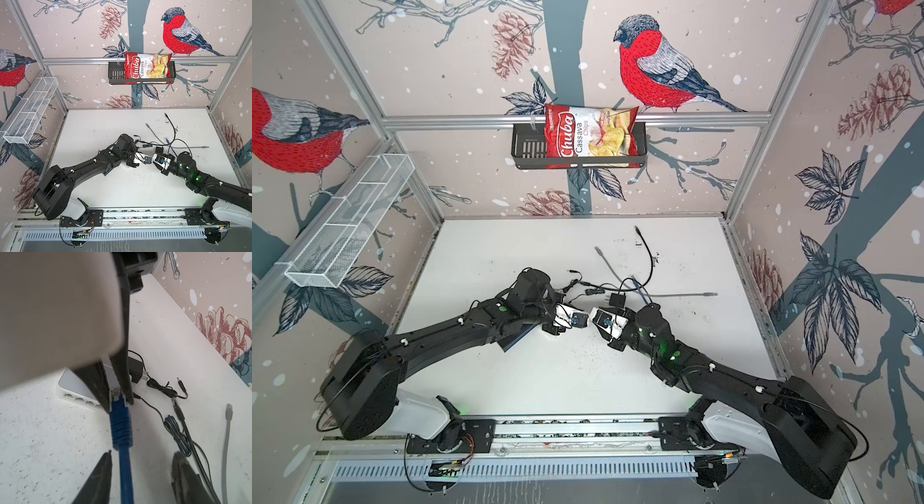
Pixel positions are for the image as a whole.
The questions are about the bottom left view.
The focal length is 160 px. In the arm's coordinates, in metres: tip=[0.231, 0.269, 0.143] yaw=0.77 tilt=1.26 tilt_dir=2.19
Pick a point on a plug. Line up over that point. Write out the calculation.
Plug: at (120, 423)
Going straight down, the gripper lands at: (86, 493)
Gap right in the picture ≈ -0.014 m (measured in the arm's xy plane; from this camera angle, the point appears right of the landing spot)
Gap up in the picture ≈ 0.017 m
Picture right, in the arm's axes = (cos(yaw), sin(yaw)) = (cos(0.77), sin(0.77)) = (0.718, 0.696)
Picture up, in the arm's axes = (-sin(yaw), cos(yaw)) = (-0.696, 0.718)
Move = gap right × picture right + gap up × picture up = -0.014 × (0.718, 0.696) + 0.017 × (-0.696, 0.718) = (-0.022, 0.002) m
New position = tip + move = (0.231, 0.269) + (-0.022, 0.002) = (0.209, 0.271) m
Length of the move = √((-0.022)² + 0.002²) = 0.022 m
Lined up before the move (within 0.02 m)? 0.022 ≥ 0.02, so no
